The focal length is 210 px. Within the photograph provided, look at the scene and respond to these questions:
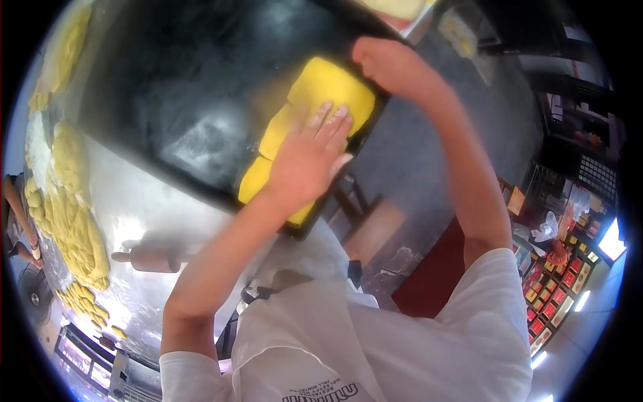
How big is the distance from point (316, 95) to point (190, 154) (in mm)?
235

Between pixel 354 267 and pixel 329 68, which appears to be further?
pixel 354 267

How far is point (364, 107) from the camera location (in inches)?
12.69

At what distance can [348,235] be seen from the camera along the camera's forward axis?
0.695 m

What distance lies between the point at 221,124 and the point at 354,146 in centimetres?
22.9

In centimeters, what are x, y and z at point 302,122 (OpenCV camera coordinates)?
(-2.3, -11.4, 30.8)

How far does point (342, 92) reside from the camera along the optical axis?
306 mm

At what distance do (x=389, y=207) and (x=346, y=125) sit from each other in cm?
43.2

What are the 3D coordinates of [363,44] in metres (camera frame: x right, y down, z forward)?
(0.064, -0.215, 0.230)

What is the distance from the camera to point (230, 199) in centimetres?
35.0

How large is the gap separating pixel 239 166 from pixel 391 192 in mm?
1487

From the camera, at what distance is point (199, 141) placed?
0.298m

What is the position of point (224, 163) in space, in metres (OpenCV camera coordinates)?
(-0.158, -0.055, 0.321)

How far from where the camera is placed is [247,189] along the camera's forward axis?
338 mm

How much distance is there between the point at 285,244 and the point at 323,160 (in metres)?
0.269

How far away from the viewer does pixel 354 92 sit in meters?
0.309

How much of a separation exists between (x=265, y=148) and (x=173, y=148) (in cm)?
17.3

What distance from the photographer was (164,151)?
0.290 meters

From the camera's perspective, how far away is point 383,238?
70.8 cm
